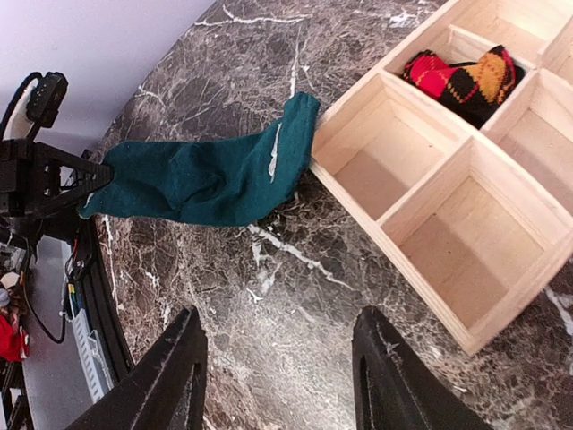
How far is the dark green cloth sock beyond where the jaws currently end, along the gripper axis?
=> 7.5 in
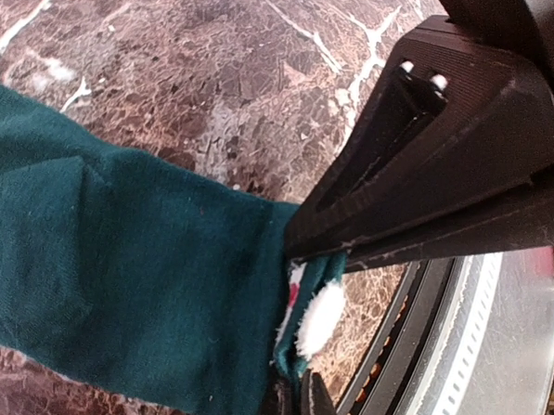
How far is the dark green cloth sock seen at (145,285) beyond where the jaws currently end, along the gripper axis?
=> 0.7 in
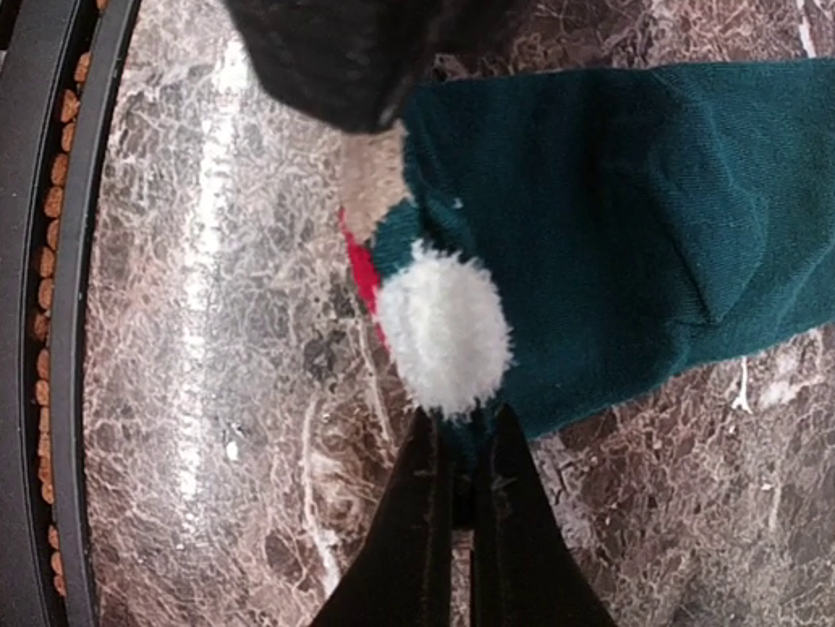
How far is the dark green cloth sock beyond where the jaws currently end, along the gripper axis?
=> 2.0 in
